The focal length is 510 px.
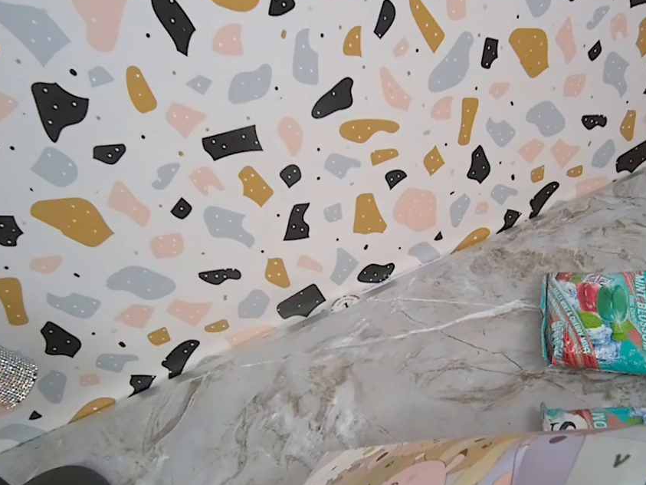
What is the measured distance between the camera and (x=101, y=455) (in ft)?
1.76

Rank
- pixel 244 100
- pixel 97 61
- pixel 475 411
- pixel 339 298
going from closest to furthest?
1. pixel 475 411
2. pixel 97 61
3. pixel 244 100
4. pixel 339 298

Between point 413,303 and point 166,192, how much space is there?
0.28 meters

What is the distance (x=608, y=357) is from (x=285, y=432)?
1.013 feet

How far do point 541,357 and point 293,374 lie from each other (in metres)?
0.26

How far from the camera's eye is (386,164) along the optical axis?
1.966 ft

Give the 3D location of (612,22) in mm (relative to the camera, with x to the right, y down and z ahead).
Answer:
(341, -237, 600)

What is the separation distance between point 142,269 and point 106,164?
10.3 centimetres

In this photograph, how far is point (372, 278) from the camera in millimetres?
656

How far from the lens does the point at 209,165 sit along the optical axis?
548 millimetres

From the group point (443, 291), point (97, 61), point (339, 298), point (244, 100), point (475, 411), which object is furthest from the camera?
point (339, 298)

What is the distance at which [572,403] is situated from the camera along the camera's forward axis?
415 millimetres

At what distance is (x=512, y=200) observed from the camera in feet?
2.19

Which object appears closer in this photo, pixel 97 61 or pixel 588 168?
pixel 97 61

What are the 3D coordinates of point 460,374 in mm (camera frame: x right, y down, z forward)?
(137, 122, 480)

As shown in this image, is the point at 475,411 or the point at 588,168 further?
the point at 588,168

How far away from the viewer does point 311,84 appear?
54.3cm

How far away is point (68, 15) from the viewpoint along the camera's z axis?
1.552ft

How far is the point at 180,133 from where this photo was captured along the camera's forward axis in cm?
52.9

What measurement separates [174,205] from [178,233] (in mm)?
29

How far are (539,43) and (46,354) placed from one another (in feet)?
2.02

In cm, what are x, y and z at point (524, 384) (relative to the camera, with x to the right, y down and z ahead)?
(19.1, 12.5, 44.7)

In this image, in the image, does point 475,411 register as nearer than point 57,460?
Yes
